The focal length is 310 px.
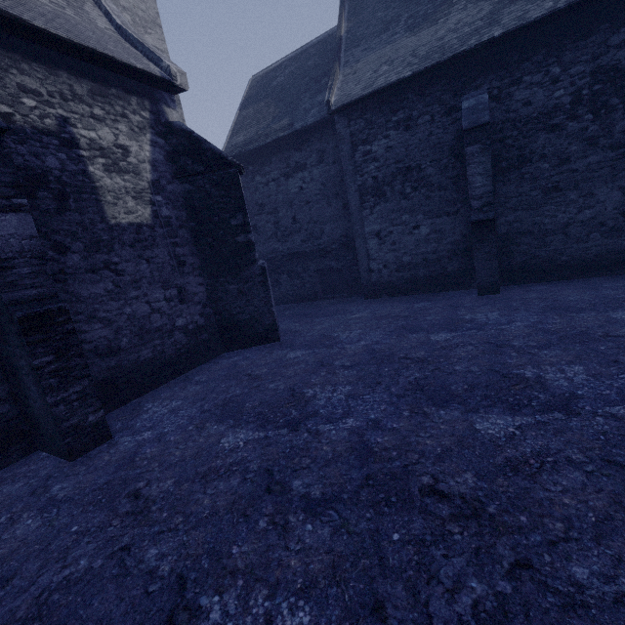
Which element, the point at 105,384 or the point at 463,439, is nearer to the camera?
the point at 463,439

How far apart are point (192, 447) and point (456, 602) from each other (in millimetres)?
3545

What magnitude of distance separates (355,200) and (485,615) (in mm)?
11584

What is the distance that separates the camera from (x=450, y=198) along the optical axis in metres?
10.3

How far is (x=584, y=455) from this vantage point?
116 inches

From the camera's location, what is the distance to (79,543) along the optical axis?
10.2 ft

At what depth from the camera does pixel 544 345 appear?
540 cm

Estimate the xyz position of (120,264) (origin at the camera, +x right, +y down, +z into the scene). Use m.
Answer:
(-4.08, -1.03, 6.64)

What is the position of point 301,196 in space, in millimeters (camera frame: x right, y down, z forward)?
(-484, -4988, 13469)

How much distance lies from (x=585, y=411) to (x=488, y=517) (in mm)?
2016

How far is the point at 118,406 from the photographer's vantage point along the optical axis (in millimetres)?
6402

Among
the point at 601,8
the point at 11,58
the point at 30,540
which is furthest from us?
the point at 601,8

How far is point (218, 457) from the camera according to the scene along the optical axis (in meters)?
4.06

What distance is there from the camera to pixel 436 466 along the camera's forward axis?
3.18 metres

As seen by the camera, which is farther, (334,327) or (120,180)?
(334,327)

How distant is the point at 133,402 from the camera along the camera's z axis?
6547 millimetres

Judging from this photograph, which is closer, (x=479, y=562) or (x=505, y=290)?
(x=479, y=562)

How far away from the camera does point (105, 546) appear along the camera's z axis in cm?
301

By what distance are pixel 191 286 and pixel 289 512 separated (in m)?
6.48

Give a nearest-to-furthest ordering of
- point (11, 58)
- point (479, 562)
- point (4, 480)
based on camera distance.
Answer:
point (479, 562)
point (4, 480)
point (11, 58)

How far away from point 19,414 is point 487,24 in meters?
14.1

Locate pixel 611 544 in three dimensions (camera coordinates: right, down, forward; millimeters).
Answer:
(2073, 1606, 2164)

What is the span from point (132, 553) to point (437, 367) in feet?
15.5
